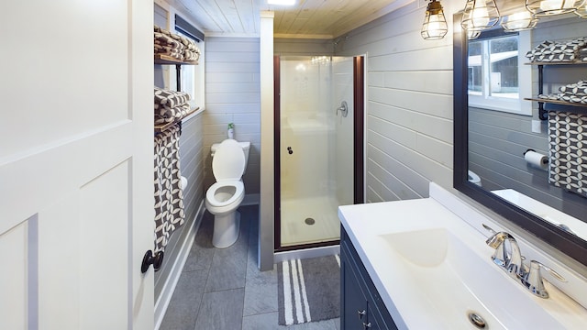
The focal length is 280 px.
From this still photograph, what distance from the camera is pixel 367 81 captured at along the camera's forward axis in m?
2.34

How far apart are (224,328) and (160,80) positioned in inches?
64.9

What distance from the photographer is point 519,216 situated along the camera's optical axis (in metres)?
1.00

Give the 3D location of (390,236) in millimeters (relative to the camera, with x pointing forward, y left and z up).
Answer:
(1215, -413, -303)

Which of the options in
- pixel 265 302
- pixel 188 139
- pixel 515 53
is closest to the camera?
pixel 515 53

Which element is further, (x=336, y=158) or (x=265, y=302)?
(x=336, y=158)

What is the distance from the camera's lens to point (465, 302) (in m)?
1.01

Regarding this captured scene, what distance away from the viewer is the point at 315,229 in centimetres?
279

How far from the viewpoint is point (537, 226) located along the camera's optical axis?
0.93 metres

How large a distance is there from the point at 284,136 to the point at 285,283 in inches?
52.6

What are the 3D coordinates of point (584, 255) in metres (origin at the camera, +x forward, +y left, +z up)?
(0.78, -0.80, -0.25)

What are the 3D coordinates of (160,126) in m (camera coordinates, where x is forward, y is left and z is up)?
(1.35, 0.63, 0.18)

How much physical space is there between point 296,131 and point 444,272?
2.03 meters

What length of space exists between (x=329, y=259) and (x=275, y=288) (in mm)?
589

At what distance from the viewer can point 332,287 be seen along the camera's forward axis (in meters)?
2.15

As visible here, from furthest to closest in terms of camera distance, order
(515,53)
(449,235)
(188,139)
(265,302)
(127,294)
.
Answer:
(188,139) → (265,302) → (449,235) → (515,53) → (127,294)

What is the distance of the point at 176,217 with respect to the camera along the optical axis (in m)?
1.70

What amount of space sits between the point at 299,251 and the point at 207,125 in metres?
1.88

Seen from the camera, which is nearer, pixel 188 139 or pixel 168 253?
pixel 168 253

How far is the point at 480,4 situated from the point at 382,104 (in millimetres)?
1027

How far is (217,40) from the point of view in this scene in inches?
129

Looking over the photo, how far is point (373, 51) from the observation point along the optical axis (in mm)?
2215

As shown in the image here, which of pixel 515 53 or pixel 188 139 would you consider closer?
pixel 515 53
